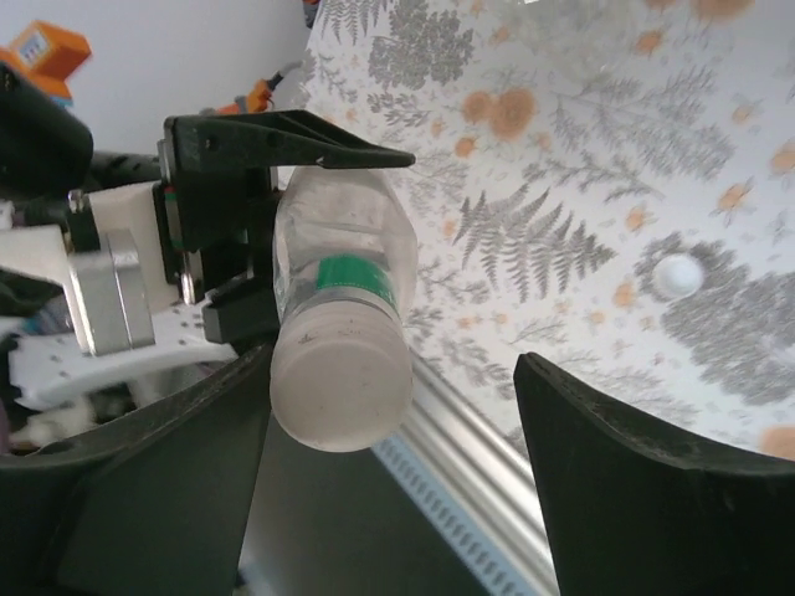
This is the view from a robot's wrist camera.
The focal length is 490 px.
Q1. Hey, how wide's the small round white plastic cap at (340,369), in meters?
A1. ~0.037 meters

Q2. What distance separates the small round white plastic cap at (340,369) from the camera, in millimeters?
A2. ~126 millimeters

